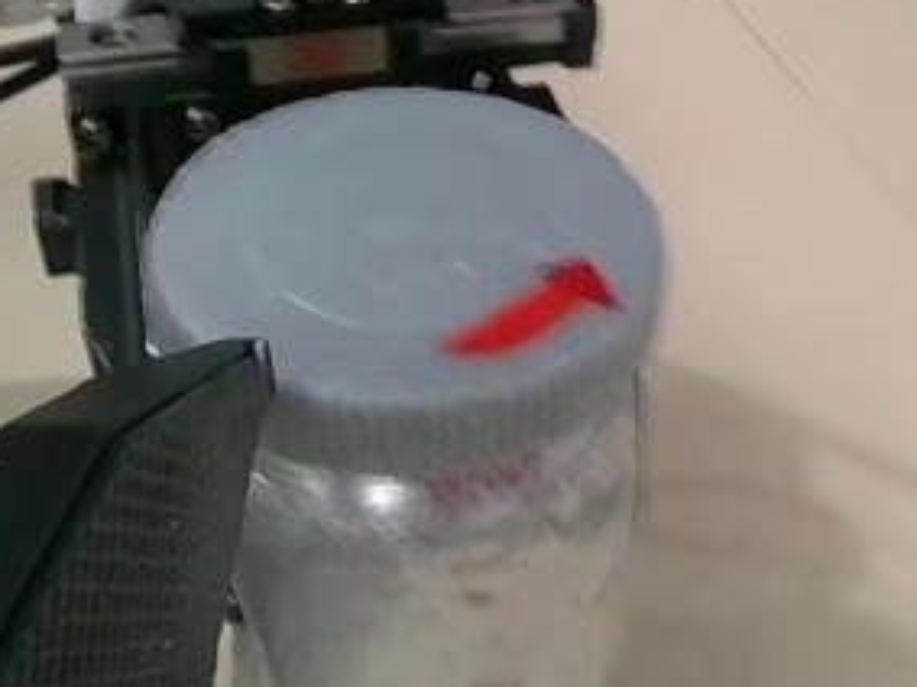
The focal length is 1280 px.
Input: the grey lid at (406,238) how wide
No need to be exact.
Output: 5 cm
